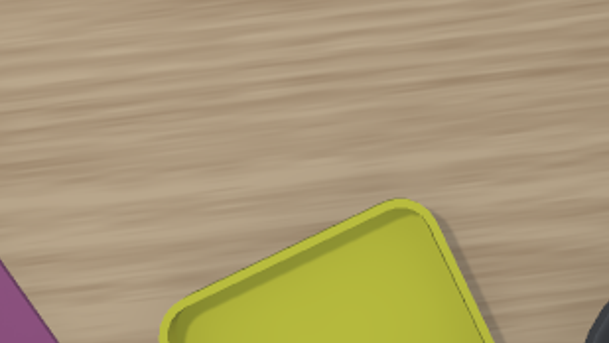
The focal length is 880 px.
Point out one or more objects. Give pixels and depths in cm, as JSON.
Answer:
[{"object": "tray", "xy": [332, 312], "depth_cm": 36.2}]

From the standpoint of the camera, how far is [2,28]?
1.235ft

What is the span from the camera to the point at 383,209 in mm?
346

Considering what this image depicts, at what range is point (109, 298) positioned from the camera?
37.2 centimetres

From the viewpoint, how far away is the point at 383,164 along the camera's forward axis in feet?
1.194

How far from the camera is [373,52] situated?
0.365 metres
